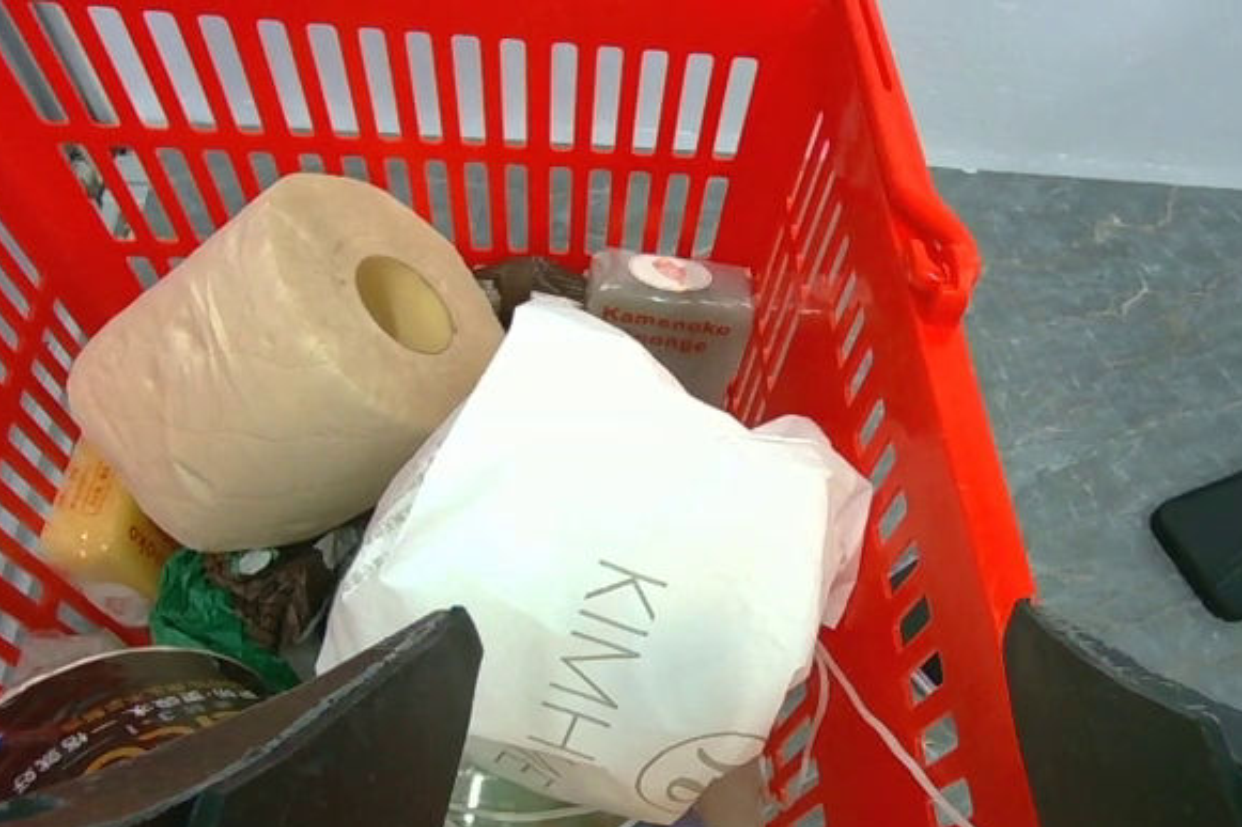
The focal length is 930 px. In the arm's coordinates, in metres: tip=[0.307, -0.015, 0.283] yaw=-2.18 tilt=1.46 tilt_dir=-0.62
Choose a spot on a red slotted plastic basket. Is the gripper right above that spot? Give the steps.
Red slotted plastic basket: pixel (60, 133)
Going straight down, the gripper lands at: (685, 815)
Error right in the image ≈ -0.228 m
Error up in the image ≈ 0.220 m
Image right, in the arm's axes = (cos(yaw), sin(yaw)) = (cos(-2.18), sin(-2.18)) = (-0.572, -0.820)
Image up, in the arm's axes = (-sin(yaw), cos(yaw)) = (0.820, -0.572)
Move = error right × image right + error up × image up = -0.228 × (-0.572, -0.820) + 0.220 × (0.820, -0.572) = (0.311, 0.061) m
Goal = tip + move = (0.307, -0.015) + (0.311, 0.061) = (0.618, 0.046) m
Distance to move = √(0.311² + 0.061²) = 0.317 m
Lined up (within 0.02 m)? 0.317 ≥ 0.02, so no
